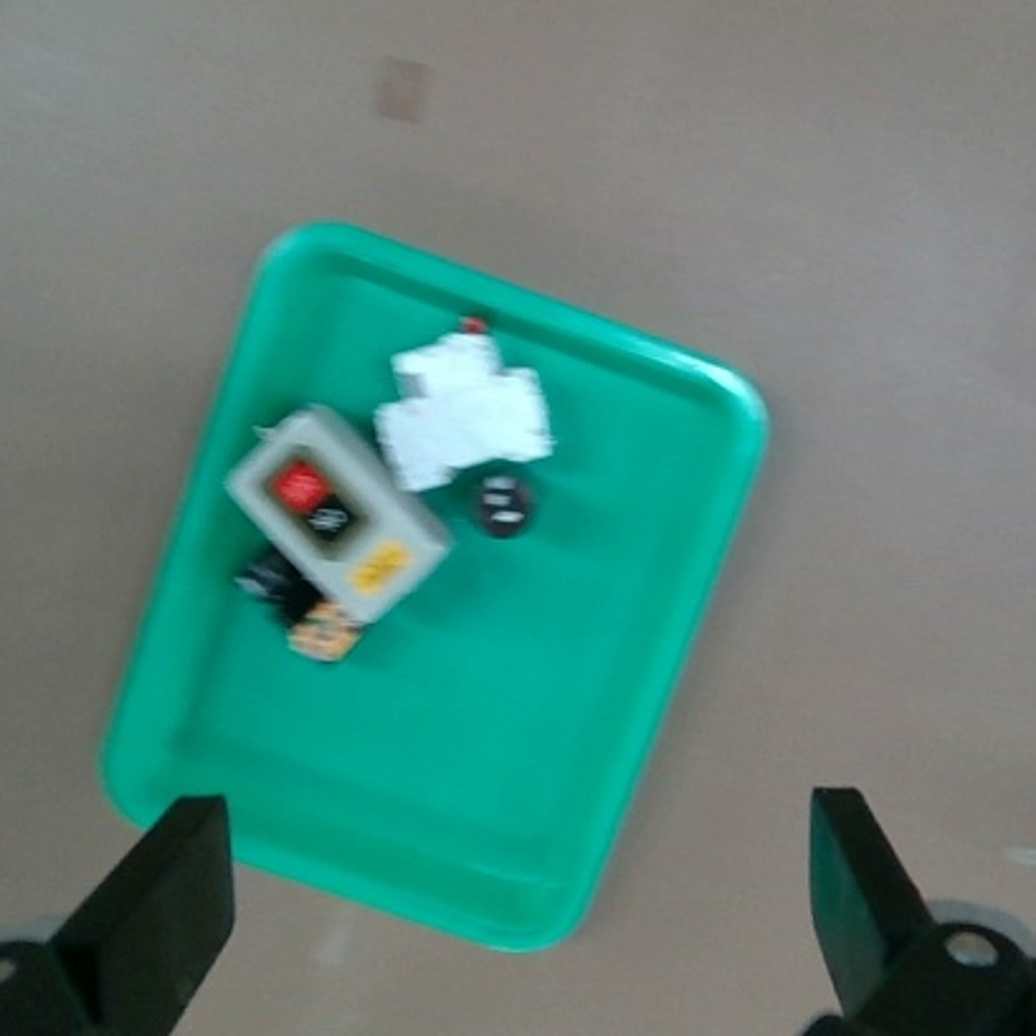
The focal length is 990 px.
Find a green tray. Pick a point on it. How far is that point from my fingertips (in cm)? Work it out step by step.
Where the fingertips would meet: at (526, 810), depth ≈ 16.4 cm
Green tray: at (442, 776), depth ≈ 53.3 cm
Ahead = object depth − fingertip depth = 53.3 − 16.4 = 36.9 cm
Right of the fingertips ≈ -6.9 cm
Down from the fingertips ≈ 12.1 cm
Distance = √(ahead² + right² + down²) = √(36.9² + (-6.9)² + 12.1²) = 39.4 cm
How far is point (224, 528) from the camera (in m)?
0.501
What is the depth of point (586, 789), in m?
0.523
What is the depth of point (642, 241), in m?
0.504
